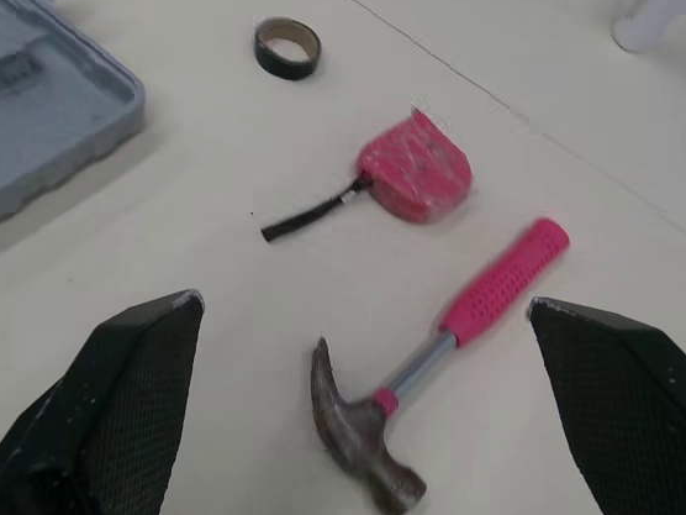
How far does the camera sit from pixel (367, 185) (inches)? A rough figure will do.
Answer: Around 10 inches.
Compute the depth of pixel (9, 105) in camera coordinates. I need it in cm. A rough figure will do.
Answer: Around 23 centimeters.
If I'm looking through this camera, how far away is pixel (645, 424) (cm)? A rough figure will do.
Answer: Around 7 centimeters.
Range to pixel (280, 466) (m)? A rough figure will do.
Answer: Around 0.19 meters.
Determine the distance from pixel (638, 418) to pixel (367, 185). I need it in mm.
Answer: Around 204 millimeters.
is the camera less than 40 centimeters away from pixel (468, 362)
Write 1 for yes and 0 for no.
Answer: 1
